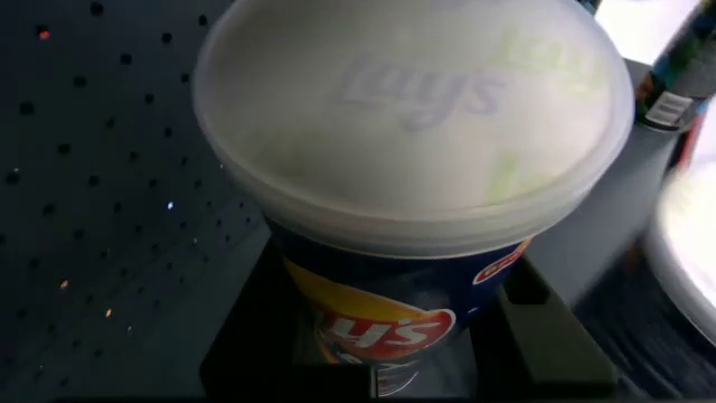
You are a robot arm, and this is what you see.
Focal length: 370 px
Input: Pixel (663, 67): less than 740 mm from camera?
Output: yes
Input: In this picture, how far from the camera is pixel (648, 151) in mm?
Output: Somewhere near 394 mm.
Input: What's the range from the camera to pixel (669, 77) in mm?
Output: 365 mm or so.
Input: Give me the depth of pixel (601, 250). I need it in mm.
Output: About 316 mm from the camera.
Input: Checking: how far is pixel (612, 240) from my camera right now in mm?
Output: About 322 mm.
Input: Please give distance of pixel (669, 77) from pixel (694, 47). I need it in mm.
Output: Roughly 32 mm.
